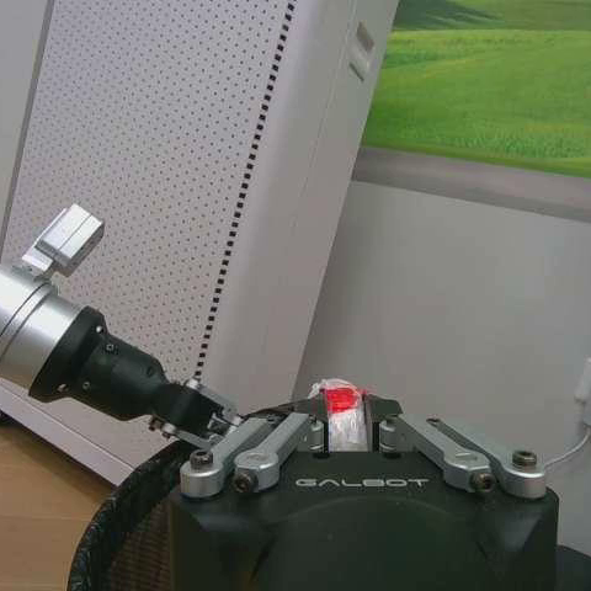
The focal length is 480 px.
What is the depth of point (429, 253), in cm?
108.2
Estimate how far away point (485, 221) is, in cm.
102.9
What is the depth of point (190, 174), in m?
0.710
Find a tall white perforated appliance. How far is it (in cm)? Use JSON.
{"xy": [200, 122], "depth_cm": 70.6}
